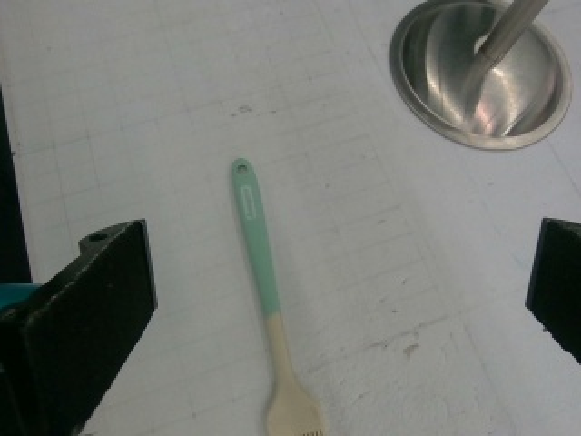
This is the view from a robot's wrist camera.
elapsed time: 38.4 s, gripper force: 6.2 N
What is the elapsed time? 38.4 s
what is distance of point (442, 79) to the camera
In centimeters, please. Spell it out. Thirty centimetres.
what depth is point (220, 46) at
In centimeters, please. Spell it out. Thirty-one centimetres.
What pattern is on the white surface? It has a faint grid of thin lines.
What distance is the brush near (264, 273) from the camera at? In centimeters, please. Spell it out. Twenty-five centimetres.
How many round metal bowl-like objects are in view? There is one.
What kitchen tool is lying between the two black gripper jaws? Brush
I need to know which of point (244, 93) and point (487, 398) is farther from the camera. Point (244, 93).
